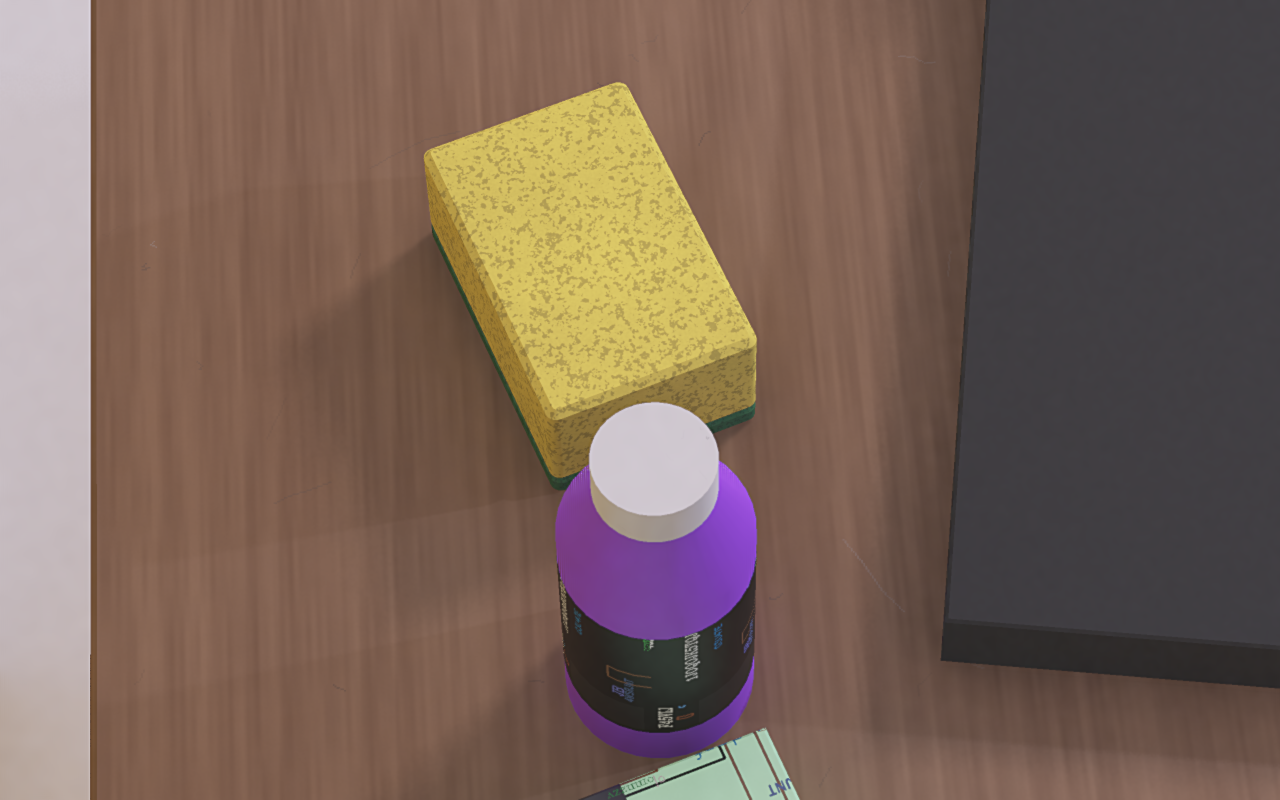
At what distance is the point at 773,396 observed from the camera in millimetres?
1057

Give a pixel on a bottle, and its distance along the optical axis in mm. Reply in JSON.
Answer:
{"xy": [657, 585], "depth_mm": 932}

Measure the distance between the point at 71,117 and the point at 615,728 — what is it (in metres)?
0.978

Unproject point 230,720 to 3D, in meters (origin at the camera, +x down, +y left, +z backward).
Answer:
(0.082, 0.104, -1.012)

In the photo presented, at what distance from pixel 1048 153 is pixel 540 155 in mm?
137

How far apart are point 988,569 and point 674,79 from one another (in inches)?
7.34

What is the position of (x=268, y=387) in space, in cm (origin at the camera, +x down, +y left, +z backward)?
(-0.3, 9.9, -106.1)

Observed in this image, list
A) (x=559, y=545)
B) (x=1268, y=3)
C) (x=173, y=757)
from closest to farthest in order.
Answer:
(x=559, y=545) < (x=173, y=757) < (x=1268, y=3)

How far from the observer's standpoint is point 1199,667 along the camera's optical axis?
1.004 meters

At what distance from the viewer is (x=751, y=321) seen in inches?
42.07

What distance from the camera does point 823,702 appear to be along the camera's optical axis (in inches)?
39.83

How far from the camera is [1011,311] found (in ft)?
3.414

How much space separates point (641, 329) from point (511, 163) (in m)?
0.062

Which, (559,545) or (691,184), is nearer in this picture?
(559,545)

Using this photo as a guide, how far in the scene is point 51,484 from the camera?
181.0 cm

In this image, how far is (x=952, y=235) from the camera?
3.548 ft

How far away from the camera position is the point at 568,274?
40.53 inches

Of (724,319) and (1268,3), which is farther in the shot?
(1268,3)
